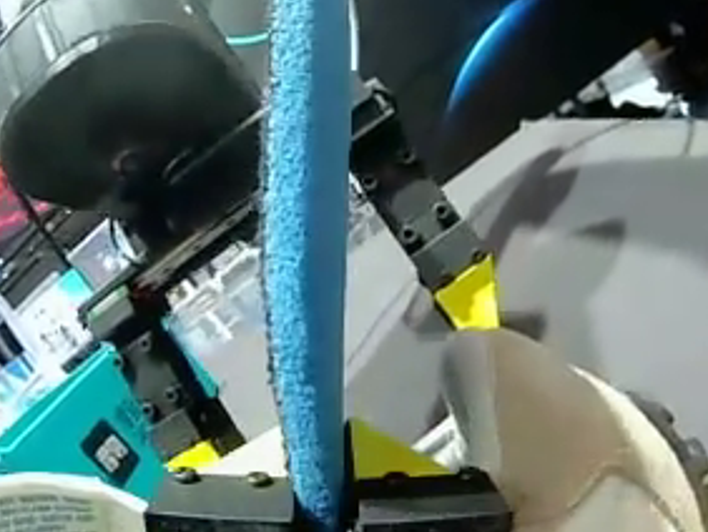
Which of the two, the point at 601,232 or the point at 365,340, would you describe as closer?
the point at 601,232

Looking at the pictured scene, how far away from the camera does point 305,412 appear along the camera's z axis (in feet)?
0.258

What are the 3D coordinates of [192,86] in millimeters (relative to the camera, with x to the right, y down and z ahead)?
(-44, -48, 134)

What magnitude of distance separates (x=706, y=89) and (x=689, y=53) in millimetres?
433

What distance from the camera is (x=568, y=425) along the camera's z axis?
0.305 ft

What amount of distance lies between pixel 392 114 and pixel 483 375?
0.090 m

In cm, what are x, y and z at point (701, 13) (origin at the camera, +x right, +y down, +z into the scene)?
(210.7, -146.6, 242.3)

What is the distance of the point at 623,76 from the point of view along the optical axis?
118.57 inches

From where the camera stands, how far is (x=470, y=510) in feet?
0.264

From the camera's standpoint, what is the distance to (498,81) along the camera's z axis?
2.125 meters

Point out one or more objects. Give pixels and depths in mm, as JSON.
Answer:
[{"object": "insole", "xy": [305, 154], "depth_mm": 69}]

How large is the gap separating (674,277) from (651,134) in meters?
0.254

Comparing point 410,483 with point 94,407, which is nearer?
point 410,483

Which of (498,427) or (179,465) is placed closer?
(498,427)

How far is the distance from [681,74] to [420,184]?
11.144 ft

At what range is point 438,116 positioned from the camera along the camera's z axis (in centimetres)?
216.4

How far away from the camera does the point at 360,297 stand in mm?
662

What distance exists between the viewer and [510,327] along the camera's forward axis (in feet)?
1.148
